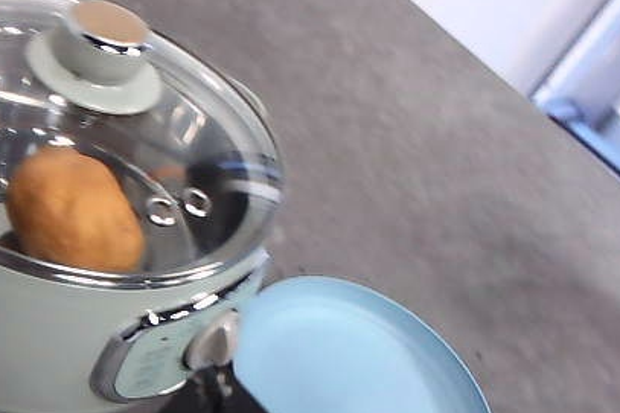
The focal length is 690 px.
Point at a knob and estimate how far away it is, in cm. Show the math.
Pixel: (107, 37)
Endpoints: (61, 19), (149, 107)
Apparent size = sqrt((149 - 61)^2 + (107 - 19)^2) = 124 px
True size: about 5.8 cm
Distance = focal length * true size / apparent size = 690 * 5.8 / 124 = 32.3 cm
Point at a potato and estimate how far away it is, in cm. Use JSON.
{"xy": [75, 208], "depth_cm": 37.1}
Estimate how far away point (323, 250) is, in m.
0.60
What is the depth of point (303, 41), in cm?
89.1
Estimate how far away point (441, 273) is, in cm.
64.1
